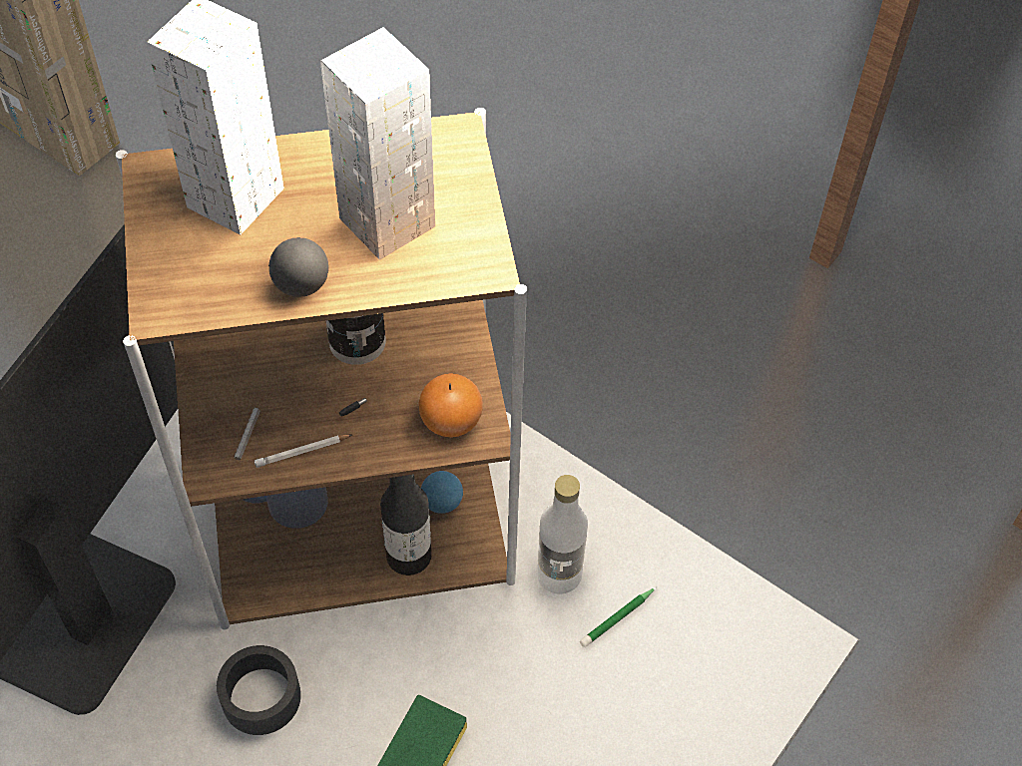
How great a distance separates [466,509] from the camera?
2028 mm

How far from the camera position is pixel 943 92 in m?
3.64

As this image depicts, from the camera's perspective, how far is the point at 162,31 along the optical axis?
1.33 metres

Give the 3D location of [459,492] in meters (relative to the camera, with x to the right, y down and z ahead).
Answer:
(-0.068, 0.145, 1.995)

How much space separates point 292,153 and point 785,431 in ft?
5.77

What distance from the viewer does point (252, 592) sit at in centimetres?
195.4

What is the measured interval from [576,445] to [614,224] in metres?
0.59

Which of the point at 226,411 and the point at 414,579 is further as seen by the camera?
the point at 414,579

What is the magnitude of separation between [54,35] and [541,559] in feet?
6.02

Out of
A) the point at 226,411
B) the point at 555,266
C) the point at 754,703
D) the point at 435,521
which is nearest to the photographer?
the point at 226,411

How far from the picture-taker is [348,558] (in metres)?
1.98

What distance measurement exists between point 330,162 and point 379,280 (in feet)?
0.54

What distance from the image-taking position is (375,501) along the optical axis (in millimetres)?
2033

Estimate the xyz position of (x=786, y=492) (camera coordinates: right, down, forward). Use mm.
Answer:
(552, 219, 3006)

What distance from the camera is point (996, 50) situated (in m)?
3.72

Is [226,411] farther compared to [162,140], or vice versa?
[162,140]

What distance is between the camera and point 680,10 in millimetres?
3787
